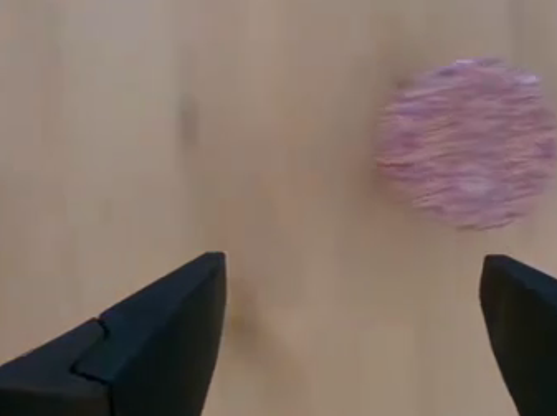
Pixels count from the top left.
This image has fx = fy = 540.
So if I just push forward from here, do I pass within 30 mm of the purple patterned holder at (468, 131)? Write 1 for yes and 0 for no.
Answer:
0
